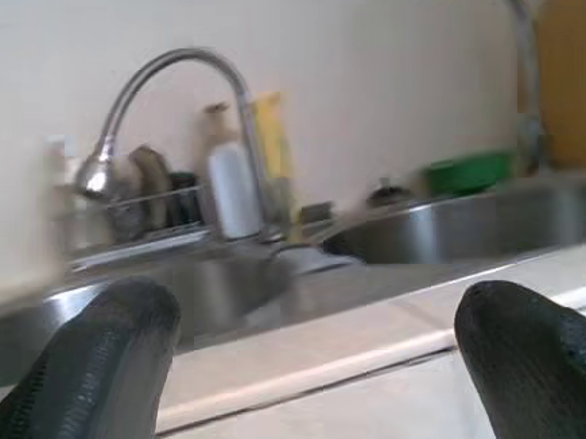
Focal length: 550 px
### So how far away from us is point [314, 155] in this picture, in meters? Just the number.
0.867

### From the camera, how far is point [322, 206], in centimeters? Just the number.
84.3

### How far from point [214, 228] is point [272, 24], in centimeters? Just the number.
32.4

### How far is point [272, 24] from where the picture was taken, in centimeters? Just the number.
84.7

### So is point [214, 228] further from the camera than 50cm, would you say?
Yes

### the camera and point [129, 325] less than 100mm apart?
Yes

